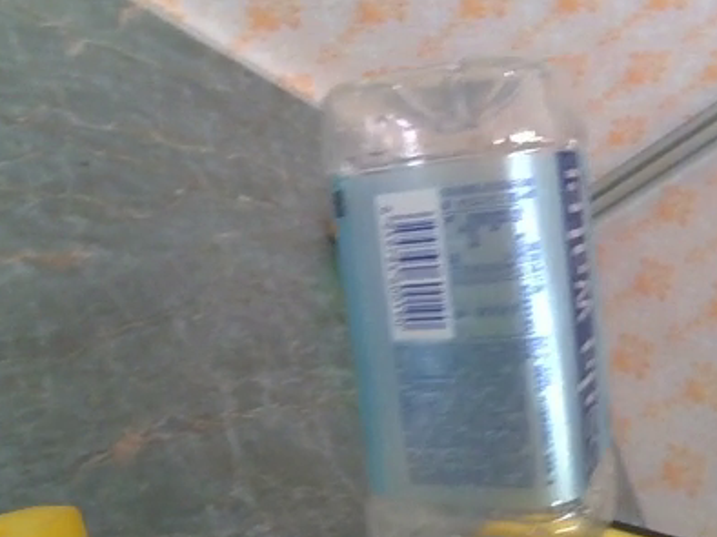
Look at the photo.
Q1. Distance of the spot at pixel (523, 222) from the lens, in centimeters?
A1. 14.7 centimeters

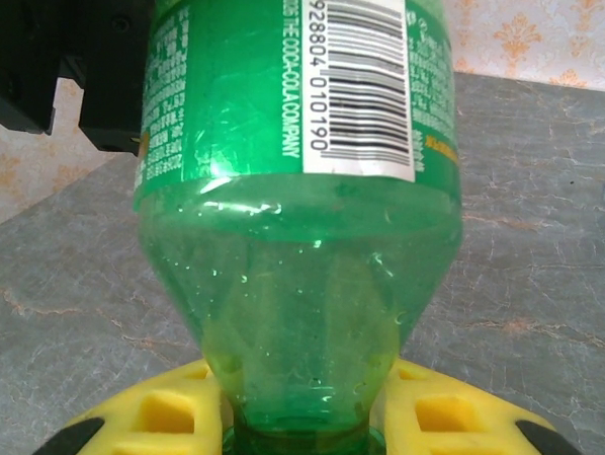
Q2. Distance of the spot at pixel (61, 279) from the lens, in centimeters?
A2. 39.2 centimeters

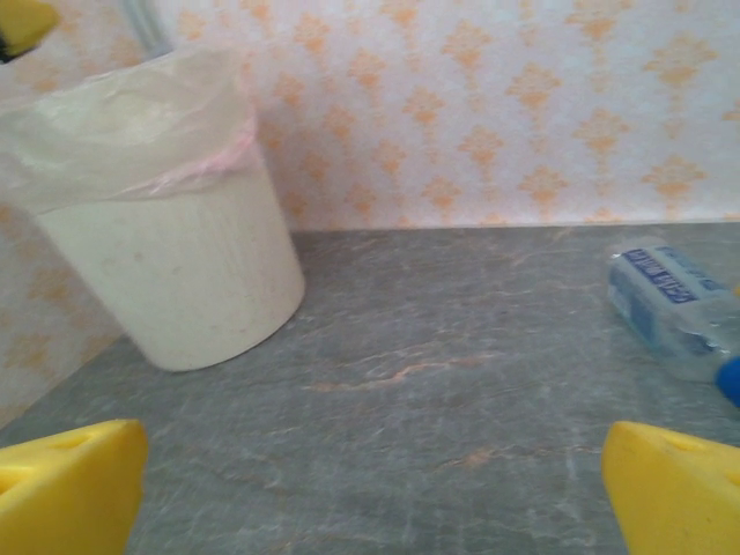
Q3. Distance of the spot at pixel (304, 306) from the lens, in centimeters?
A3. 56.3 centimeters

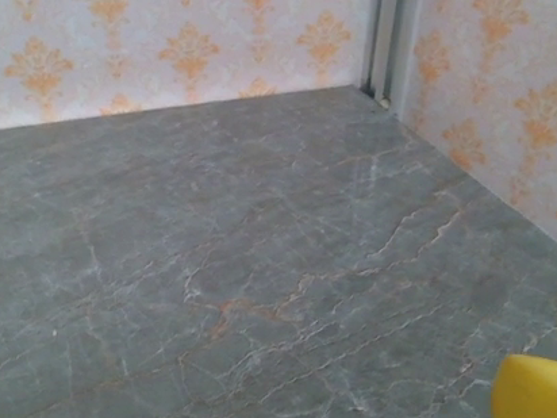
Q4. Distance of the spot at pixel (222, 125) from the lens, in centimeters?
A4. 45.5 centimeters

